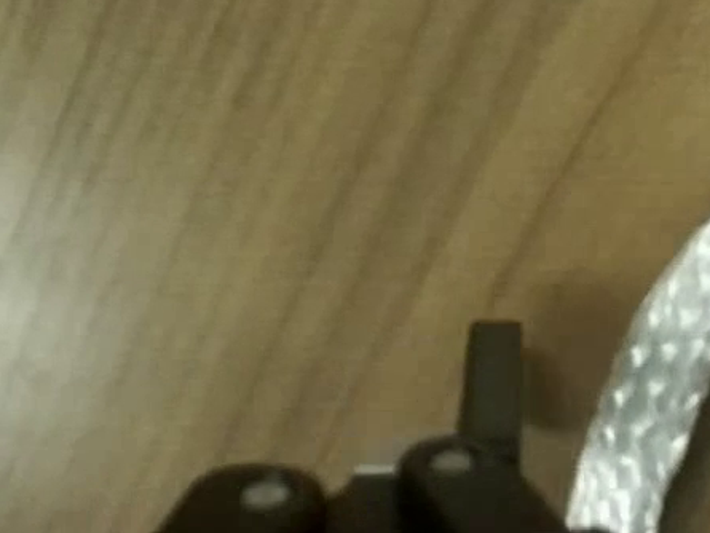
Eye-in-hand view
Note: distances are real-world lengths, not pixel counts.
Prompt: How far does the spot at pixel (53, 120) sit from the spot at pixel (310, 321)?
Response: 1.9 inches.

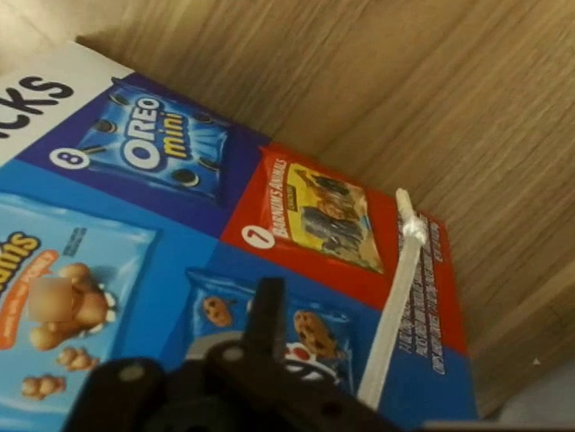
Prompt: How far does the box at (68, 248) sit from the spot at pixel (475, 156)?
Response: 8.4 inches.

